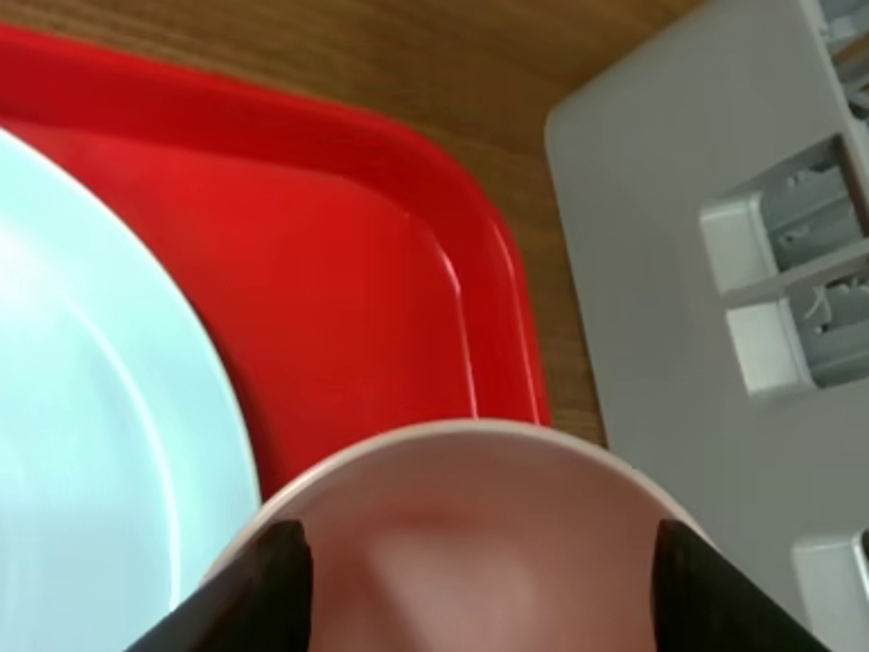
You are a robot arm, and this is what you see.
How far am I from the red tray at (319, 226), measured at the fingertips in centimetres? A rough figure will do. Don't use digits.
Twelve centimetres
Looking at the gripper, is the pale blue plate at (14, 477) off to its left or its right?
Left
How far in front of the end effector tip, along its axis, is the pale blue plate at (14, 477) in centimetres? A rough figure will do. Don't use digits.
Four centimetres
